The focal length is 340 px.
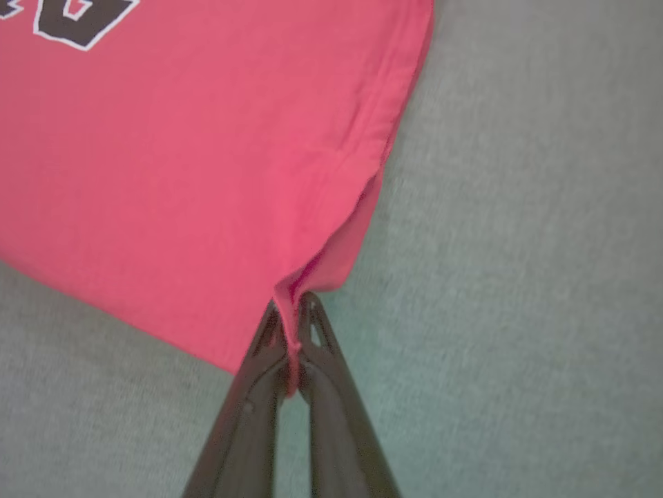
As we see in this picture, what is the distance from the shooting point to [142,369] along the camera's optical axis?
0.148m

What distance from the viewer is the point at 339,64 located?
7.08 inches

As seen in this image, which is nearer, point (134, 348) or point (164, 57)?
point (134, 348)

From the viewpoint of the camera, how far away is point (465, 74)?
0.662 feet

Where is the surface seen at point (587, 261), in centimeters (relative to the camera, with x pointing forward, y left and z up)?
(18.3, -12.7, -0.7)

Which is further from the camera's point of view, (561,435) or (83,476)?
(561,435)

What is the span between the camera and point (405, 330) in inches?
6.42

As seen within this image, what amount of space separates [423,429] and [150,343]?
5.28 inches

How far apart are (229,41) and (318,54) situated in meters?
0.047

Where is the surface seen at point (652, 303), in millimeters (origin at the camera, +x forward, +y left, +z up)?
(183, -162, -28)

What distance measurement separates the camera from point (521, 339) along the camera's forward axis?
16.9cm

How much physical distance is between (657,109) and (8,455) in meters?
0.400

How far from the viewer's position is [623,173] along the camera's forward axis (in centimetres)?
19.9

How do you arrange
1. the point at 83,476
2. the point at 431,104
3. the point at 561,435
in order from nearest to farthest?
the point at 83,476, the point at 561,435, the point at 431,104

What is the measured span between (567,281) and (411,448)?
112 millimetres

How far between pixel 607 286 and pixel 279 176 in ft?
0.562

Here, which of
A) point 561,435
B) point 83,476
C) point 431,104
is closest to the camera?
point 83,476

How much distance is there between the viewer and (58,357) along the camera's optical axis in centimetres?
14.5

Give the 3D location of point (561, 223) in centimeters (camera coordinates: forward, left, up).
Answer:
(18.6, -11.6, 1.2)

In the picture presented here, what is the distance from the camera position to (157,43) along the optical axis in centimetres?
17.2

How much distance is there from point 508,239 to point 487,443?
97 mm

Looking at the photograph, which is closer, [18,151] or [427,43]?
[18,151]

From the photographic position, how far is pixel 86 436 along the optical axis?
14.2cm
